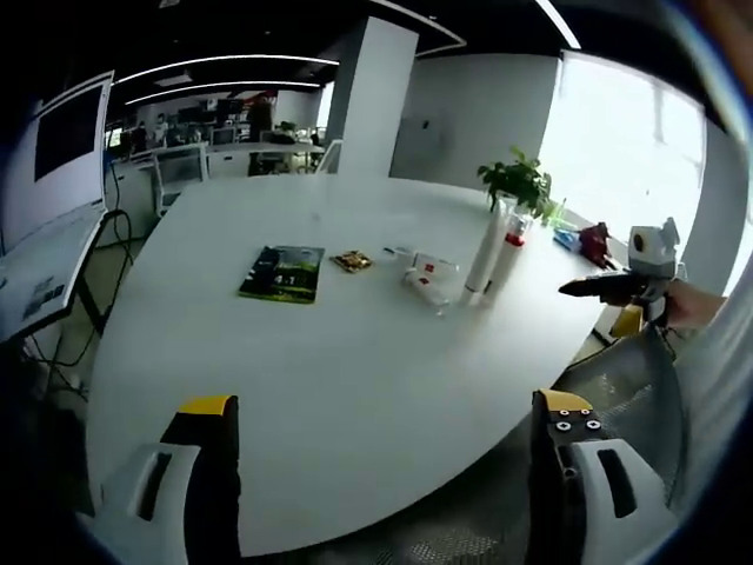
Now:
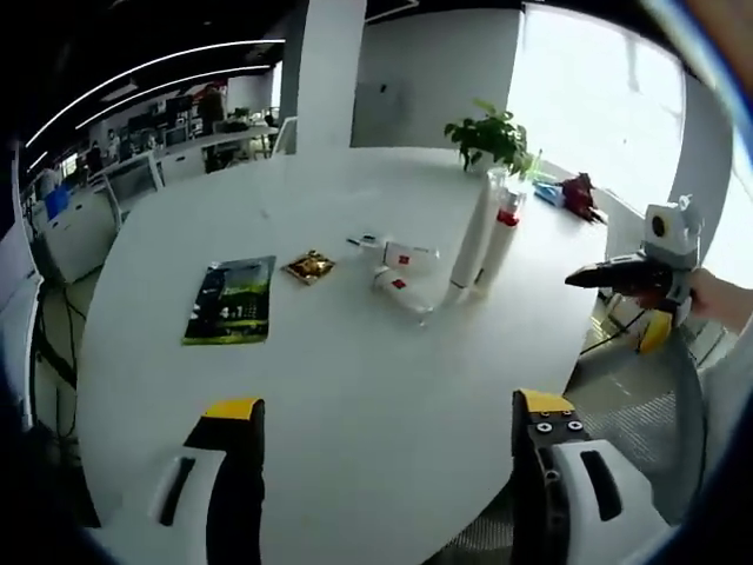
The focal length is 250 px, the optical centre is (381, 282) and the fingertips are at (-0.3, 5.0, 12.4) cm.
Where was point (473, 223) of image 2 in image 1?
[485, 241]
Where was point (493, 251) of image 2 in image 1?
[500, 266]
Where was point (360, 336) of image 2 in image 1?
[389, 313]
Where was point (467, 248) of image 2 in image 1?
[479, 261]
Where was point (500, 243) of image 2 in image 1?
[507, 260]
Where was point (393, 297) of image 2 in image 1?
[418, 291]
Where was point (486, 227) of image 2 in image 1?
[495, 246]
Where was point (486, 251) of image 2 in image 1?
[494, 265]
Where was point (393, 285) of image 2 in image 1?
[419, 281]
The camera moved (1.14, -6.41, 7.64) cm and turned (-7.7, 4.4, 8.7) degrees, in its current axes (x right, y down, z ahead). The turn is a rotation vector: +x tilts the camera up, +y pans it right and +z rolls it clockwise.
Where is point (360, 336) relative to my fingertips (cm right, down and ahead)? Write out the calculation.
Match in image 1: (389, 313)
Lens distortion: small
With the camera's turn undone = (389, 313) rotated by (7.7, -4.4, -8.7) degrees = (372, 279)
Disparity in y = 279 - 336 = -57 px
Pixels from centre = 279 - 282 = -3 px
Depth = (focal length · move down - pixels from centre · move ahead) / disparity = (250 · (-6.41) - (-3) · 7.64) / (-57) = (-1602.5 - (-22.92)) / (-57) = -1579.58 / (-57) = 27.7 cm
Right of the camera = (x - centre x) · depth / focal length = (360 - 381) · 27.7 / 250 = -2.3 cm
Down from the camera = (y - centre y) · depth / focal length = (336 - 282) · 27.7 / 250 = 6.0 cm
Offset = (right, down, depth) - fingertips = (-2.3, 6.0, 27.7) - (-0.3, 5.0, 12.4) = (-2.0, 1.0, 15.3) cm
Between the fingers? no
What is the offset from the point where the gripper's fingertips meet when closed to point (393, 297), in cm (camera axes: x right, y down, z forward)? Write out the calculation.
Match in image 1: (418, 291)
Lens distortion: small
With the camera's turn undone = (418, 291) rotated by (7.7, -4.4, -8.7) degrees = (397, 253)
Disparity in y = 253 - 297 = -44 px
Pixels from centre = 253 - 282 = -29 px
Depth = (focal length · move down - pixels from centre · move ahead) / disparity = (250 · (-6.41) - (-29) · 7.64) / (-44) = (-1602.5 - (-221.56)) / (-44) = -1380.94 / (-44) = 31.4 cm
Right of the camera = (x - centre x) · depth / focal length = (393 - 381) · 31.4 / 250 = 1.5 cm
Down from the camera = (y - centre y) · depth / focal length = (297 - 282) · 31.4 / 250 = 1.9 cm
Offset = (right, down, depth) - fingertips = (1.5, 1.9, 31.4) - (-0.3, 5.0, 12.4) = (1.8, -3.1, 19.0) cm
Between the fingers? no
